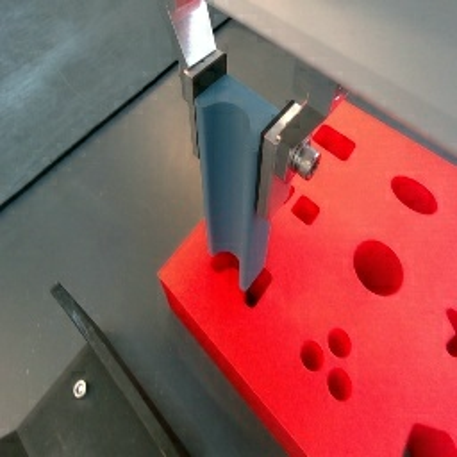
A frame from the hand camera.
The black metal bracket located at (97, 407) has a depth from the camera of 208 millimetres.
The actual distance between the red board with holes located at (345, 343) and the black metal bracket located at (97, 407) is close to 183 millimetres.
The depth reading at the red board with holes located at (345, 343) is 186 millimetres.
